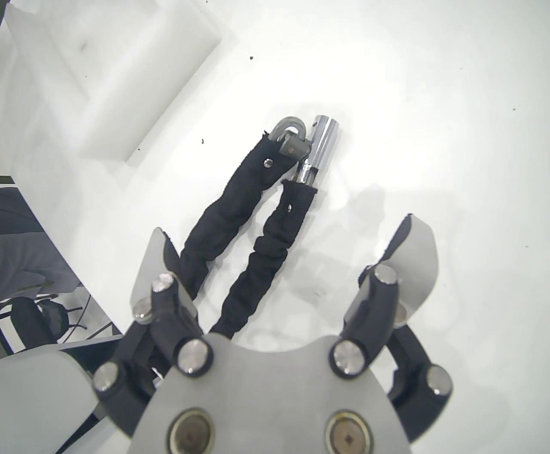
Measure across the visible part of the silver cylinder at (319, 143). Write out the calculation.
Real size ≈ 5.0 cm
Opposite edges: (305, 183), (330, 117)
Size in pixels = √((330 - 305)² + (183 - 117)²) = 71 px
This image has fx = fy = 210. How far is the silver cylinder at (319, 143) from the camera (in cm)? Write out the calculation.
Depth = focal length · real size / size in pixels = 210 · 5.0 / 71 = 14.8 cm
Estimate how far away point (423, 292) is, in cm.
7.5
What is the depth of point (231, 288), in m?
0.178
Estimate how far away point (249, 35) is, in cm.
16.2
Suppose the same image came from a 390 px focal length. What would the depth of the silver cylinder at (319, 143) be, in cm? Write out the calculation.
Depth = focal length · real size / size in pixels = 390 · 5.0 / 71 = 27.5 cm
